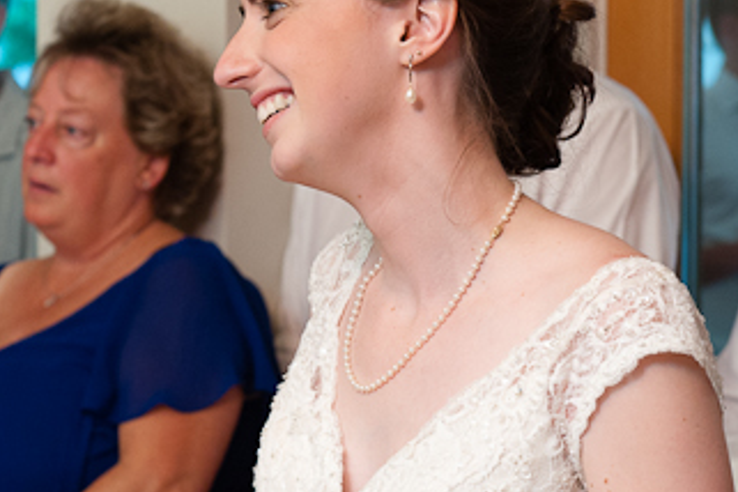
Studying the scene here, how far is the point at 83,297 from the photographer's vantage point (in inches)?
88.5

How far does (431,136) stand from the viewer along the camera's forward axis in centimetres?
137

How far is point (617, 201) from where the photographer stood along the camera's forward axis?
2.22m

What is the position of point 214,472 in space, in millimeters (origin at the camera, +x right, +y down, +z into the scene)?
(-220, 323, 2153)

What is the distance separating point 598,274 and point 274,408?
1.34ft

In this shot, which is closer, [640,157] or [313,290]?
[313,290]

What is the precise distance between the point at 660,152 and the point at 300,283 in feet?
1.94

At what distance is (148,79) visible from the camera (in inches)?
91.1

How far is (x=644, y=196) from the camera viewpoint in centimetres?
226

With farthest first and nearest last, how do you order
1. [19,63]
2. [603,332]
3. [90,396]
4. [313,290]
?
1. [19,63]
2. [90,396]
3. [313,290]
4. [603,332]

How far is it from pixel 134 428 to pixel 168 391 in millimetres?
70

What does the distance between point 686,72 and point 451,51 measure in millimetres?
1447

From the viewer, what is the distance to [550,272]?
1.28 meters

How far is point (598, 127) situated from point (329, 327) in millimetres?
850

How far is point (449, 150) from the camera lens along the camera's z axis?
137 cm

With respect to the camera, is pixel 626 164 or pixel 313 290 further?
pixel 626 164

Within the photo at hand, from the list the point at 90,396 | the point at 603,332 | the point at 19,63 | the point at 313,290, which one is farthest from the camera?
the point at 19,63

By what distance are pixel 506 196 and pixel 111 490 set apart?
90 centimetres

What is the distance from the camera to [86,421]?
2.11m

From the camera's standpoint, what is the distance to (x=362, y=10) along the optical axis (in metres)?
1.33

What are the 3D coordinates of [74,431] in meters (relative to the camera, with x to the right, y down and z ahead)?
(-0.41, 0.26, 2.11)

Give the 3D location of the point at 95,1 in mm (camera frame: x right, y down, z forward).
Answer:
(-432, -386, 2387)

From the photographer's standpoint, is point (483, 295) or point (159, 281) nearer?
point (483, 295)
